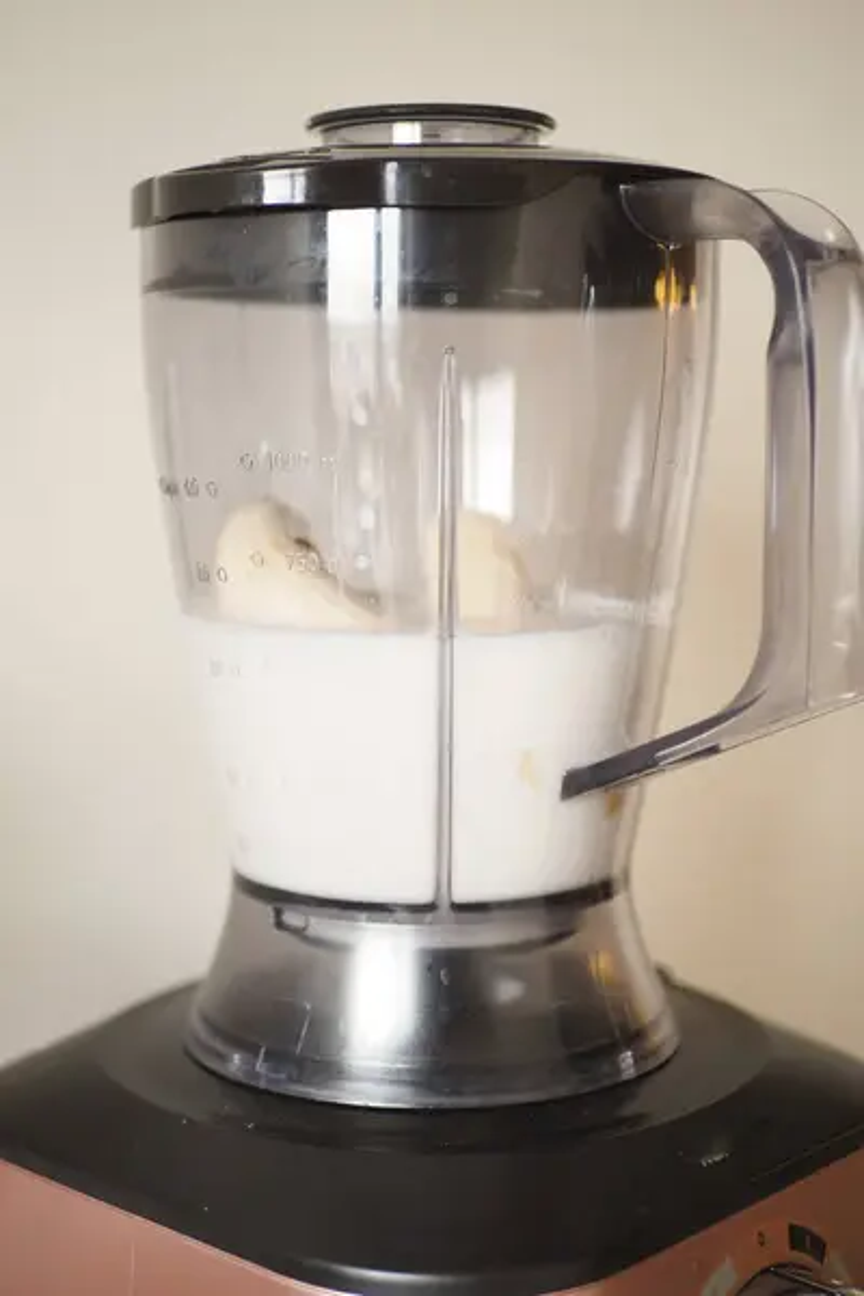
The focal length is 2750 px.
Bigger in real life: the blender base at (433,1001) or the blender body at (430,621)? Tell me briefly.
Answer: The blender body comes out bigger.
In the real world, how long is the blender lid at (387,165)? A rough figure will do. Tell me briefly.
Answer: Approximately 134 millimetres.
